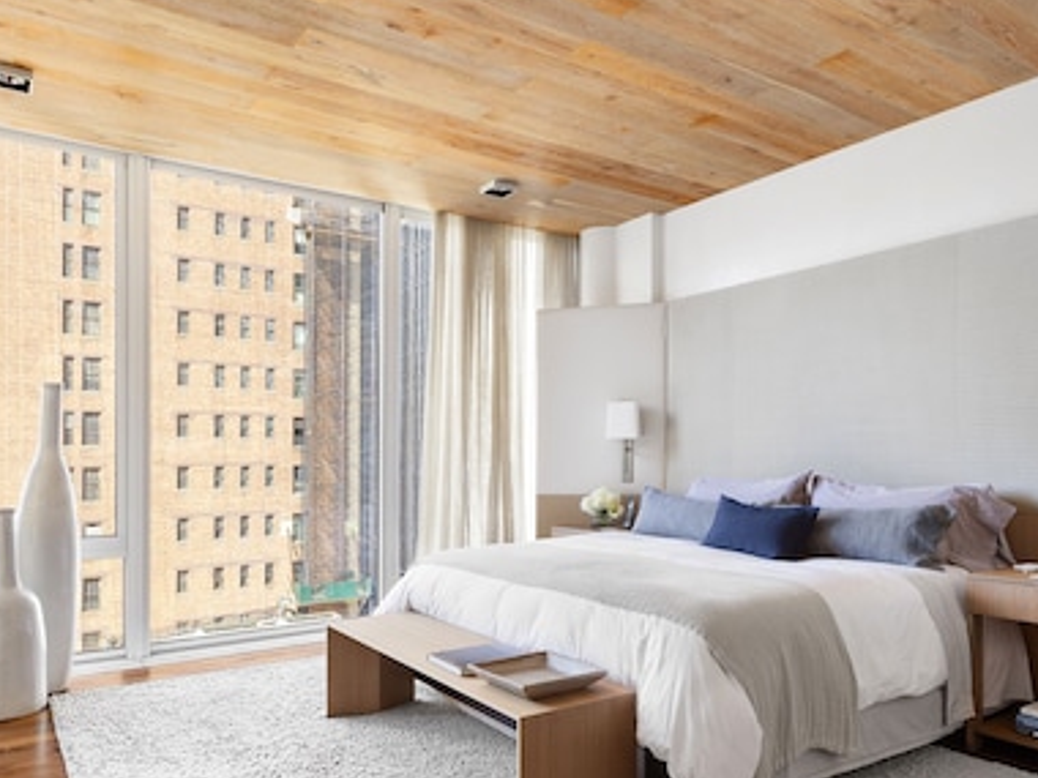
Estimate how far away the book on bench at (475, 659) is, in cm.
262.1
